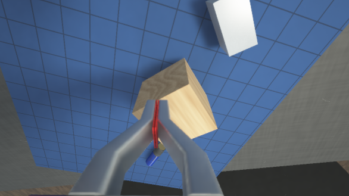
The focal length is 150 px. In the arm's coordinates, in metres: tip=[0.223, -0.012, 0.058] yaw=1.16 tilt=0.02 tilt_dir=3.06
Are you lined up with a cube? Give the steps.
Cube: pixel (178, 99)
Where the gripper would land: (158, 102)
Gap right in the image ≈ 0.017 m
Gap up in the image ≈ 0.004 m
Image right, in the arm's axes = (cos(yaw), sin(yaw)) = (cos(1.16), sin(1.16)) = (0.399, 0.917)
Image up, in the arm's axes = (-sin(yaw), cos(yaw)) = (-0.917, 0.399)
Move = gap right · image right + gap up · image up = 0.017 · (0.399, 0.917) + 0.004 · (-0.917, 0.399) = (0.003, 0.017) m
New position = tip + move = (0.223, -0.012) + (0.003, 0.017) = (0.226, 0.005) m
Distance to move = √(0.003² + 0.017²) = 0.017 m
Lined up (within 0.02 m)? 0.017 < 0.02, so yes
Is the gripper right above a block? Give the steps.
Block: pixel (233, 20)
Where the gripper would land: (158, 102)
Gap right in the image ≈ 0.059 m
Gap up in the image ≈ 0.060 m
Image right, in the arm's axes = (cos(yaw), sin(yaw)) = (cos(1.16), sin(1.16)) = (0.399, 0.917)
Image up, in the arm's axes = (-sin(yaw), cos(yaw)) = (-0.917, 0.399)
Move = gap right · image right + gap up · image up = 0.059 · (0.399, 0.917) + 0.060 · (-0.917, 0.399) = (-0.031, 0.078) m
New position = tip + move = (0.223, -0.012) + (-0.031, 0.078) = (0.192, 0.066) m
Distance to move = √((-0.031)² + 0.078²) = 0.084 m
Lined up (within 0.02 m)? 0.084 ≥ 0.02, so no
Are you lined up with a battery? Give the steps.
Battery: pixel (155, 154)
Where the gripper would land: (158, 102)
Gap right in the image ≈ -0.015 m
Gap up in the image ≈ -0.140 m
Image right, in the arm's axes = (cos(yaw), sin(yaw)) = (cos(1.16), sin(1.16)) = (0.399, 0.917)
Image up, in the arm's axes = (-sin(yaw), cos(yaw)) = (-0.917, 0.399)
Move = gap right · image right + gap up · image up = -0.015 · (0.399, 0.917) + (-0.140) · (-0.917, 0.399) = (0.122, -0.070) m
New position = tip + move = (0.223, -0.012) + (0.122, -0.070) = (0.345, -0.082) m
Distance to move = √(0.122² + (-0.070)²) = 0.141 m
Lined up (within 0.02 m)? 0.141 ≥ 0.02, so no
